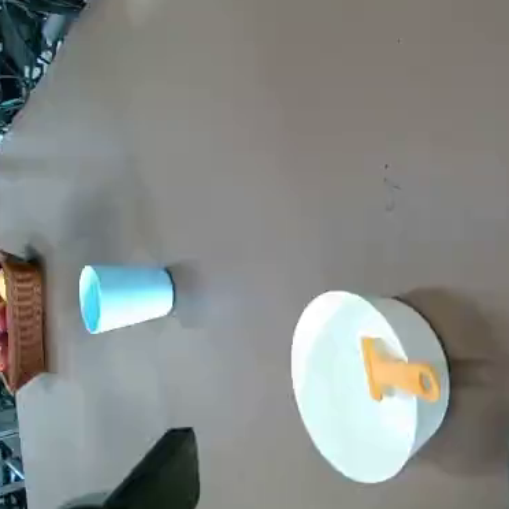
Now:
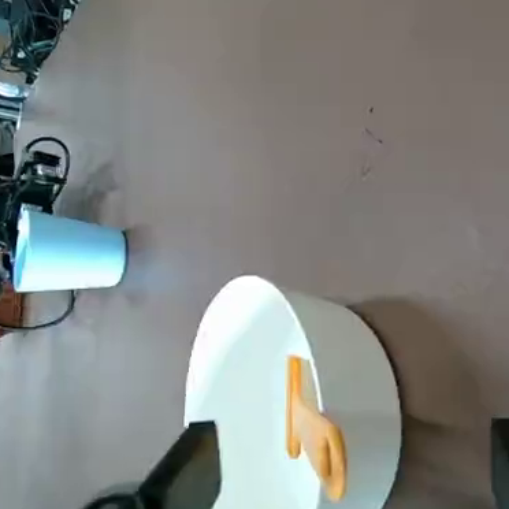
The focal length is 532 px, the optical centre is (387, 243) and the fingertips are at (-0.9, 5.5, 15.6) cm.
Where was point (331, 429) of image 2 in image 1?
[423, 365]
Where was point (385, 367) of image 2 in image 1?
[431, 333]
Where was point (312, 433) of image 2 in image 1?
[404, 373]
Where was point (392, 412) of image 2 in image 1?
[440, 359]
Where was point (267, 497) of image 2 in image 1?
[365, 429]
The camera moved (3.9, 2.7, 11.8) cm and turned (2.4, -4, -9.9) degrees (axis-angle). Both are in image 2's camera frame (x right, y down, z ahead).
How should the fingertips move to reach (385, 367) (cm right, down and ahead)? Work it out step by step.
Same point in image 1: (431, 333)
Lens distortion: small
Corrected for the turn = (431, 333) rotated by (-2.4, 4, 9.9) degrees = (451, 366)
Disparity in x = 451 - 385 = 66 px
Pixels from centre = 451 - 387 = 64 px
Depth = (focal length * move right - pixels from centre * move ahead) / disparity = (532 * 3.9 - 64 * 11.8) / 66 = (2074.8 - 755.2) / 66 = 1319.6 / 66 = 20.0 cm
Right of the camera = (x - centre x) * depth / focal length = (385 - 387) * 20.0 / 532 = -0.1 cm
Down from the camera = (y - centre y) * depth / focal length = (367 - 243) * 20.0 / 532 = 4.7 cm
Offset = (right, down, depth) - fingertips = (-0.1, 4.7, 20.0) - (-0.9, 5.5, 15.6) = (0.8, -0.8, 4.4) cm
Between the fingers? no
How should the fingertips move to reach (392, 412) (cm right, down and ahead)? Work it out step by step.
Same point in image 1: (440, 359)
Lens distortion: small
Corrected for the turn = (440, 359) rotated by (-2.4, 4, 9.9) degrees = (455, 394)
Disparity in x = 455 - 392 = 63 px
Pixels from centre = 455 - 387 = 68 px
Depth = (focal length * move right - pixels from centre * move ahead) / disparity = (532 * 3.9 - 68 * 11.8) / 63 = (2074.8 - 802.4) / 63 = 1272.4 / 63 = 20.2 cm
Right of the camera = (x - centre x) * depth / focal length = (392 - 387) * 20.2 / 532 = 0.2 cm
Down from the camera = (y - centre y) * depth / focal length = (412 - 243) * 20.2 / 532 = 6.4 cm
Offset = (right, down, depth) - fingertips = (0.2, 6.4, 20.2) - (-0.9, 5.5, 15.6) = (1.1, 0.9, 4.6) cm
Between the fingers? no
